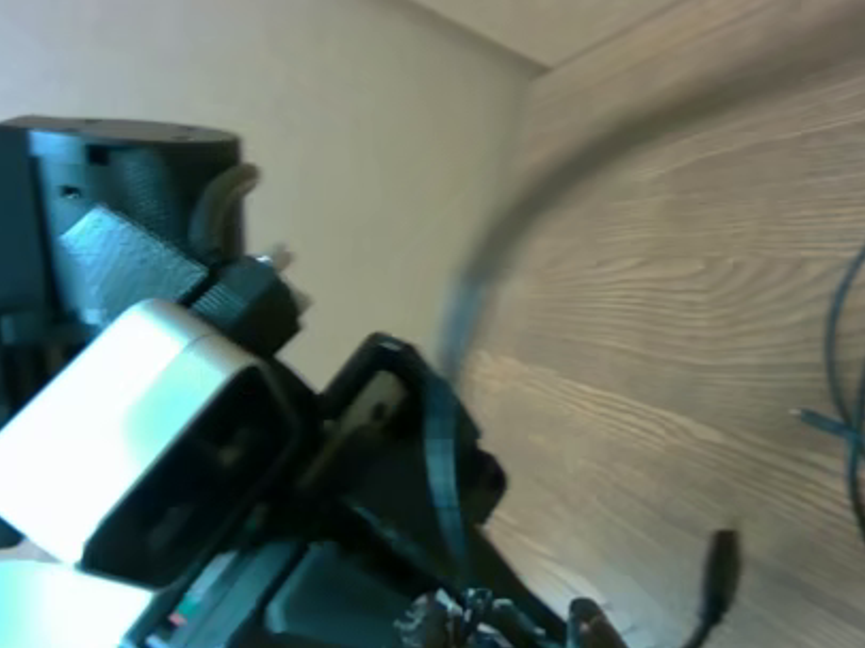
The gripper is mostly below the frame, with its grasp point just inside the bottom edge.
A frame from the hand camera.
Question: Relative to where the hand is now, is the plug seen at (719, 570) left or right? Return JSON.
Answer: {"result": "right"}

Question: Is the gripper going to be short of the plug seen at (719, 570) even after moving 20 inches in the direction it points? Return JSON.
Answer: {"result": false}

